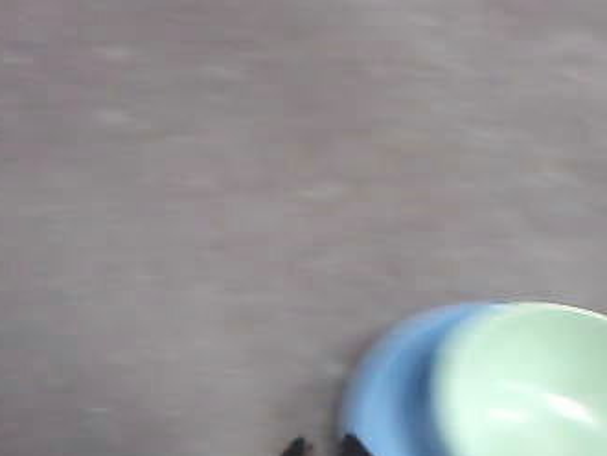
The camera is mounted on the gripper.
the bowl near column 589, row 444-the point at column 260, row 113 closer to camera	bowl near column 589, row 444
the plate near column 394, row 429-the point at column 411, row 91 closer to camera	plate near column 394, row 429
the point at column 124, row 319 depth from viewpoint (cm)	43.1
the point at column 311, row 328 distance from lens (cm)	44.8
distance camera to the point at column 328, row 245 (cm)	49.7
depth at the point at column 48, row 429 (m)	0.378
